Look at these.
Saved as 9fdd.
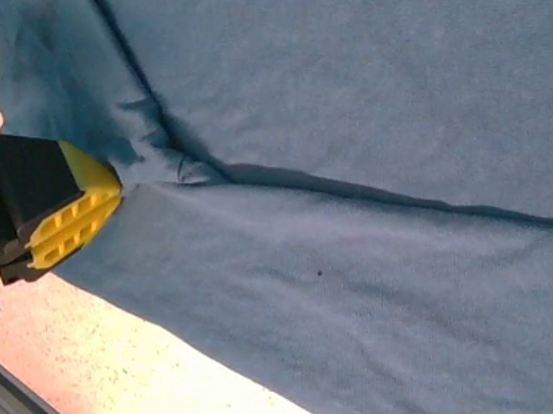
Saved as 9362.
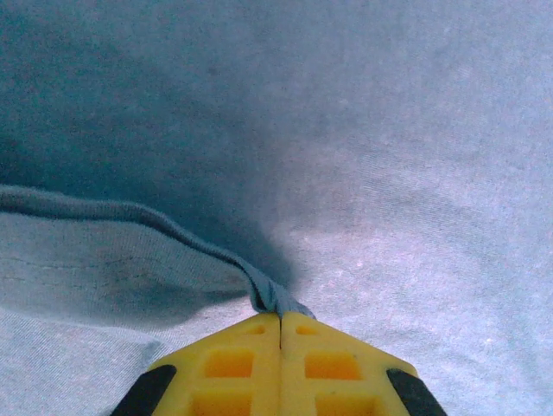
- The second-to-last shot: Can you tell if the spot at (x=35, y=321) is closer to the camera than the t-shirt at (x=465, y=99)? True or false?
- false
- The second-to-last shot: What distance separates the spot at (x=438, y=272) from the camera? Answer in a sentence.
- That's 215mm.
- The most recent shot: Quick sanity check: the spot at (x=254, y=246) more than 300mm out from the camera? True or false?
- false
